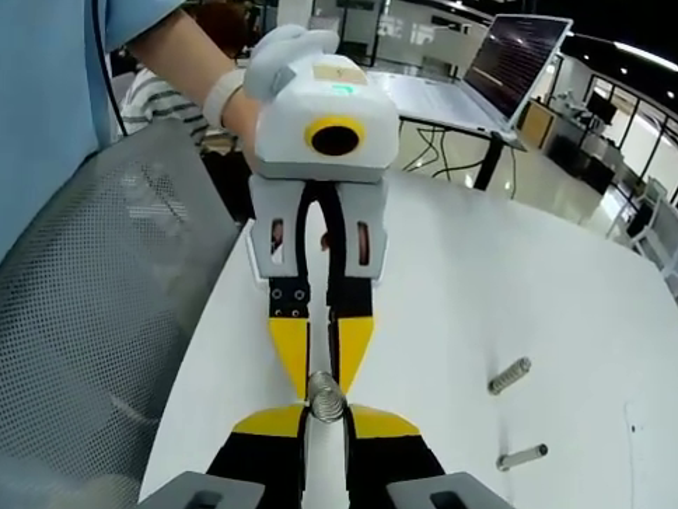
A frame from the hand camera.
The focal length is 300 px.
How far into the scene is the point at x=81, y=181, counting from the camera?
Depth: 6.9 in.
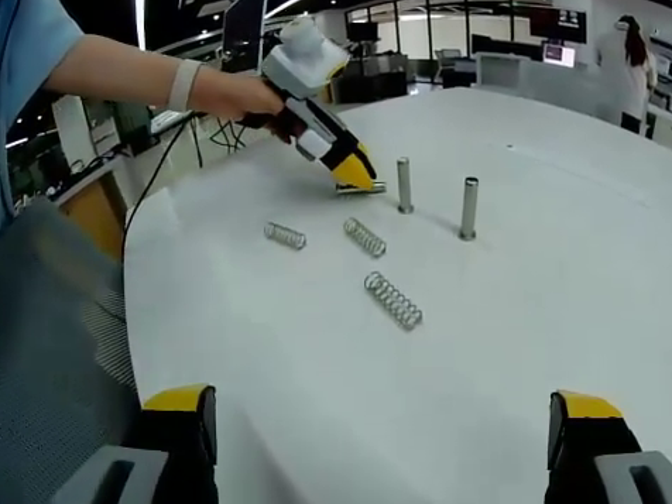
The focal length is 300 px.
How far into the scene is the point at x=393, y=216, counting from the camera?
Depth: 12.0 in.
